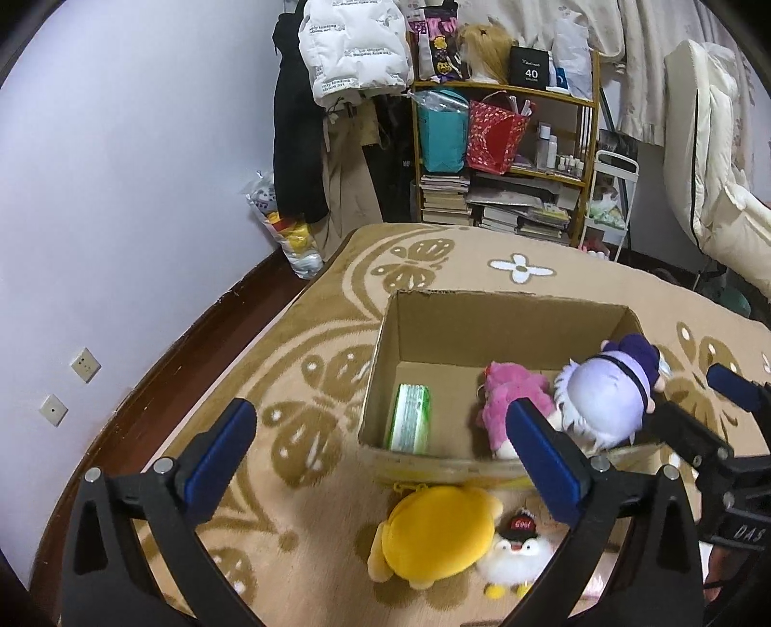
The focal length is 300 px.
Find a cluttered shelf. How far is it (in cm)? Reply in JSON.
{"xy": [506, 159], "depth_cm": 88.5}
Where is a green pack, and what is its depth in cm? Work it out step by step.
Pixel: (410, 417)
Opposite edges: (392, 416), (429, 421)
Size in pixels = sqrt((429 - 392)**2 + (421 - 416)**2) = 37 px
Real size ~ 3.0 cm
Depth = focal length * real size / size in pixels = 300 * 3.0 / 37 = 24.3 cm
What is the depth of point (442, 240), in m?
0.567
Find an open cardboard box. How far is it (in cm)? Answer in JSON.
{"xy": [506, 314], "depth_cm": 25.8}
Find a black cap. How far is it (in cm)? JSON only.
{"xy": [519, 530], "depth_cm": 17.3}
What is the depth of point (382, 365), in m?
0.230
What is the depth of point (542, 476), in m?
0.073
